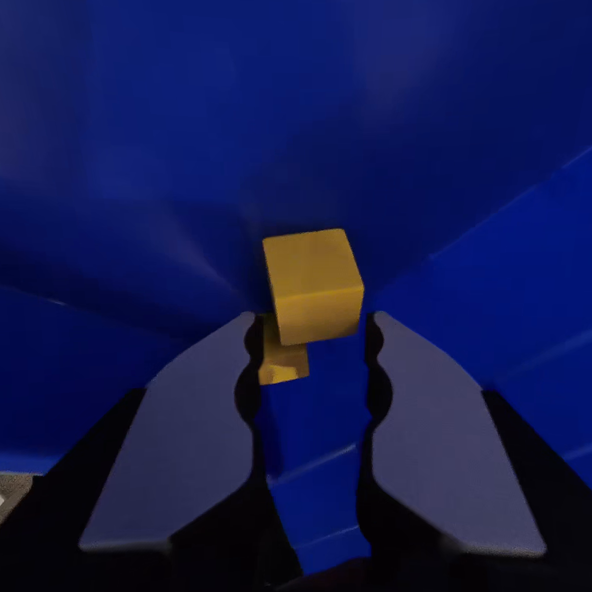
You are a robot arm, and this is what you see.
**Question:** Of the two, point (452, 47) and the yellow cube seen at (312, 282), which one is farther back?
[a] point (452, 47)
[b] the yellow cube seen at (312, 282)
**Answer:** b

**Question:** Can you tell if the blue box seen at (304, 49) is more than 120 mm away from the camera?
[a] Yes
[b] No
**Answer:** b

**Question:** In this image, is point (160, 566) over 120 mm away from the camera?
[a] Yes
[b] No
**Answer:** b

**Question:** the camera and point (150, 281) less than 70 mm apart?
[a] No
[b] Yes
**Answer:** a

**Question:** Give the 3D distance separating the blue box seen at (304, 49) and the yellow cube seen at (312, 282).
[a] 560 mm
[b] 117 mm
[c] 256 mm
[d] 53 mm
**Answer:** d

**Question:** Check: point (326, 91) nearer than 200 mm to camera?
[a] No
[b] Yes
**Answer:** b

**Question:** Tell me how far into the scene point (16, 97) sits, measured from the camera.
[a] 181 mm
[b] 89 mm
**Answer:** b

